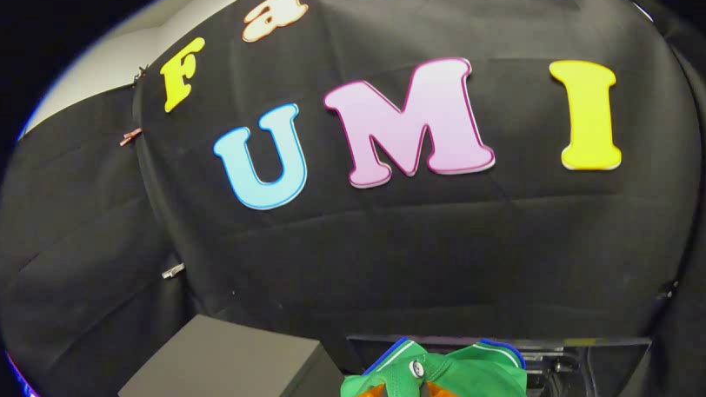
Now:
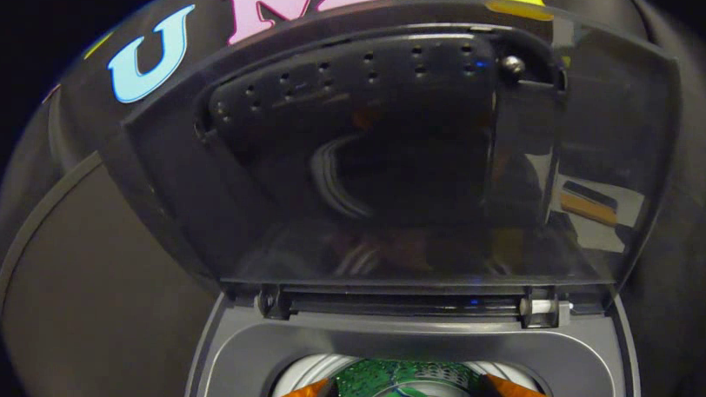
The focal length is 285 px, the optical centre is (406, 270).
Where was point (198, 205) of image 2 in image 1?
hidden
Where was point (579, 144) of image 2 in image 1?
[586, 384]
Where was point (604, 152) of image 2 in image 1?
[598, 384]
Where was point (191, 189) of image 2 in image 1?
hidden
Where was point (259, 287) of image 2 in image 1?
out of view
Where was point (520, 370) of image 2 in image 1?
out of view
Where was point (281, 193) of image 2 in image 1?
hidden
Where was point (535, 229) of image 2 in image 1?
out of view
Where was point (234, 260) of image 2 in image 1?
out of view
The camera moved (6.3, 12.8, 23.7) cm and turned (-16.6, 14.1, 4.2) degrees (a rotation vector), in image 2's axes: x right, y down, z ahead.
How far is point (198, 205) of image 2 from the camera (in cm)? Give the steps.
In image 1: hidden, so can't triangulate
Estimated depth ≈ 17.1 cm
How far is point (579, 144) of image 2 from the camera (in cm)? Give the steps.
In image 1: (586, 384)
Lens distortion: too large to triangulate
Estimated depth ≈ 11.2 cm
